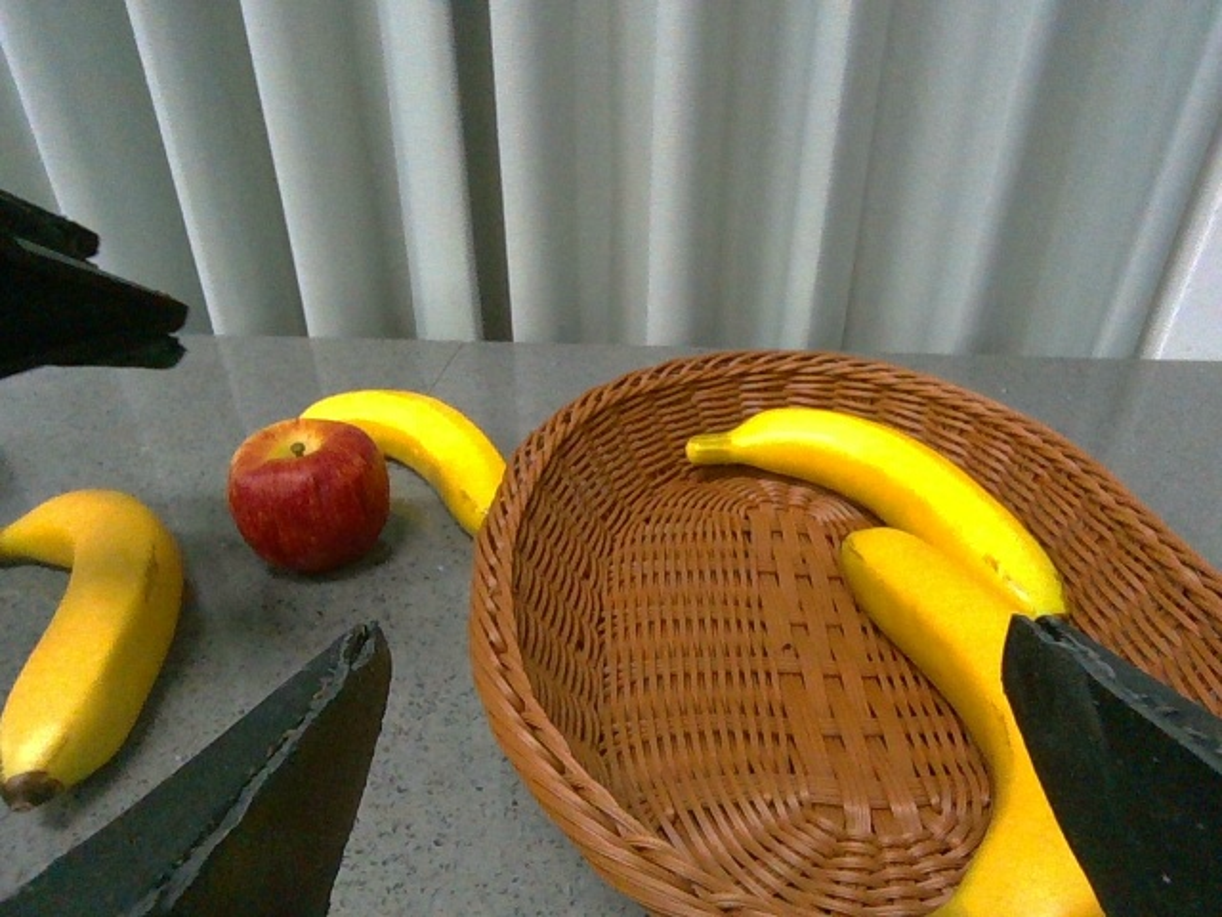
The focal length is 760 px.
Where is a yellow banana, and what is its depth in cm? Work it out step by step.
Position in the image: (884, 469)
Opposite edges: (742, 423), (1049, 560)
Span in pixels = √((1049 - 742)² + (560 - 423)²) = 336 px
True span ≈ 16.2 cm
Depth = focal length × true span / span in pixels = 760 × 16.2 / 336 = 36.6 cm
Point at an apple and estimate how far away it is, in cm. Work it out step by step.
Position in the image: (308, 478)
Opposite edges: (228, 495), (388, 495)
Span in pixels = 388 - 228 = 160 px
True span ≈ 7.1 cm
Depth = focal length × true span / span in pixels = 760 × 7.1 / 160 = 33.7 cm
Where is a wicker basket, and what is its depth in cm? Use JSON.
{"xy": [697, 705], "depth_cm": 28.5}
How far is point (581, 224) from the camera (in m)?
0.626
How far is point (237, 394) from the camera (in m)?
0.548
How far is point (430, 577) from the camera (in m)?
0.365
